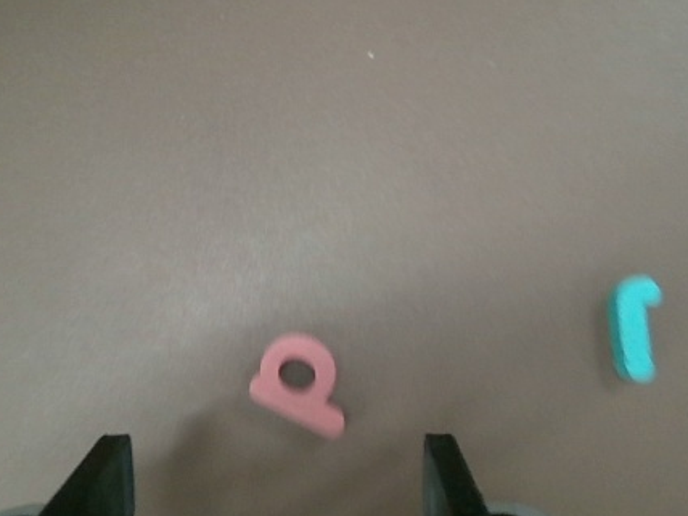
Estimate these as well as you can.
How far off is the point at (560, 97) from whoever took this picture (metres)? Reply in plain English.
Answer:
It's roughly 0.228 m from the lens.
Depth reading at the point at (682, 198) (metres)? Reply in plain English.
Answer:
Estimated at 0.227 m.
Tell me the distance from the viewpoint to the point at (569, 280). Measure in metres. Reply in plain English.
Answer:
It's roughly 0.220 m from the lens.
